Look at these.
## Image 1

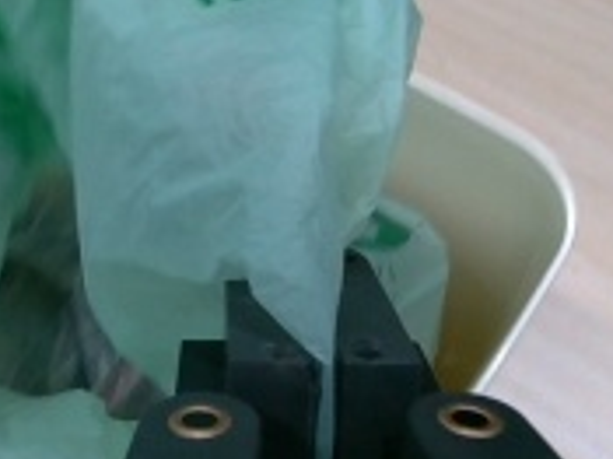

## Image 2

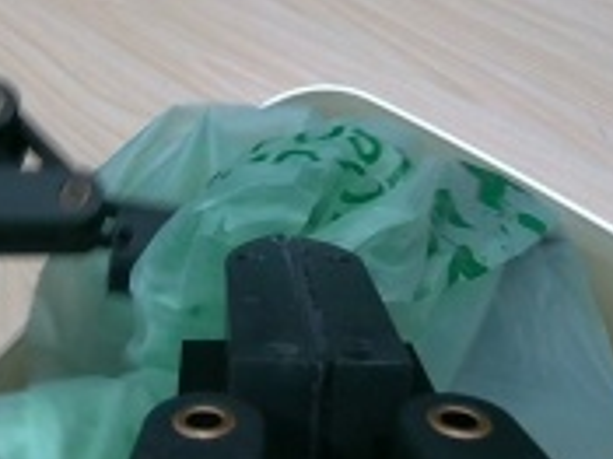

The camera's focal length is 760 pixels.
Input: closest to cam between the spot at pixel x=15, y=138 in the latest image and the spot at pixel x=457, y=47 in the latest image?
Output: The spot at pixel x=15, y=138 in the latest image is the nearer one.
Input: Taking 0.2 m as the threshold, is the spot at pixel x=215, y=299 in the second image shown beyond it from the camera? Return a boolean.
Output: False
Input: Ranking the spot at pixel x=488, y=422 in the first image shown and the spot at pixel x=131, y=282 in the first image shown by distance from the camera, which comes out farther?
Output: The spot at pixel x=131, y=282 in the first image shown, by depth.
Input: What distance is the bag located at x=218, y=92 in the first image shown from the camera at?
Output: Maybe 0.090 m.
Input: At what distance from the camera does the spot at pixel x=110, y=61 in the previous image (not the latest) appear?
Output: Its depth is about 0.090 m.
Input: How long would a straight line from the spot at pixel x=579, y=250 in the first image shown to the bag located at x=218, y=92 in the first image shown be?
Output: Just about 0.287 m.
